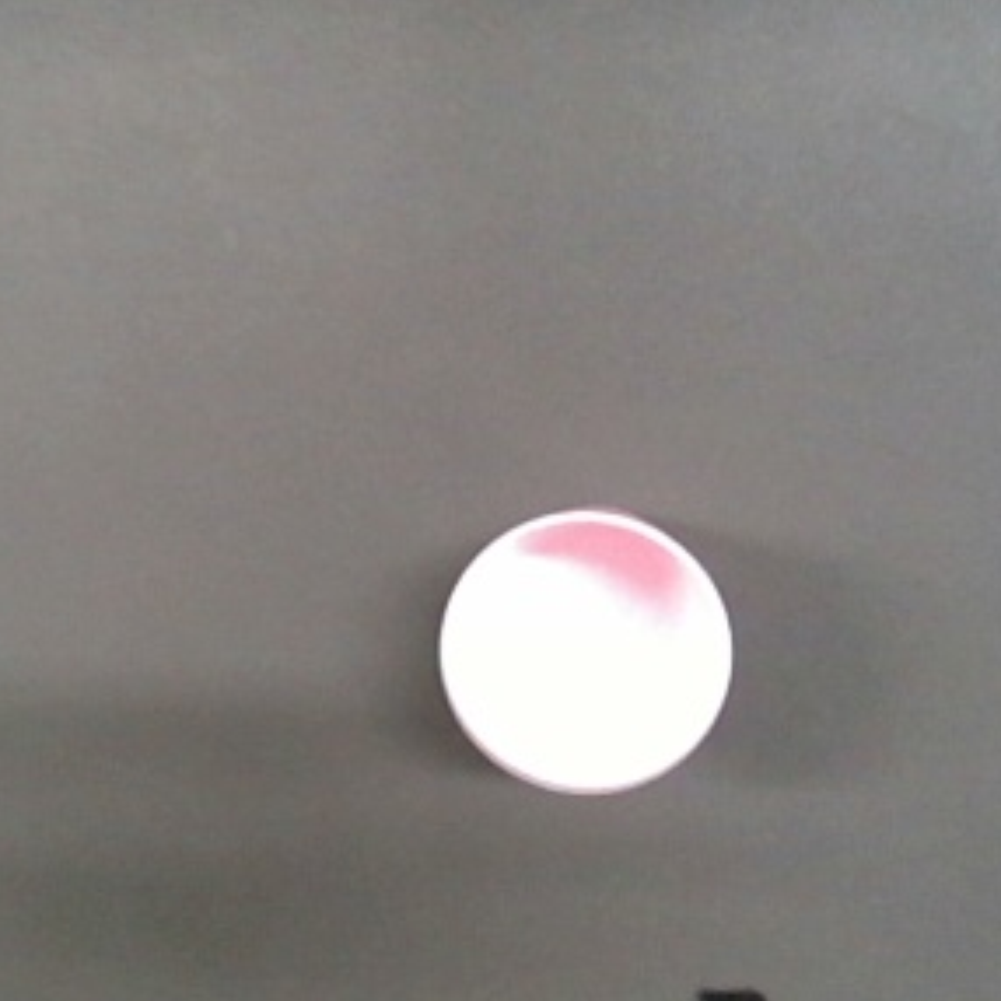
In reality, the cup @ x=589, y=659 is 3 inches wide.
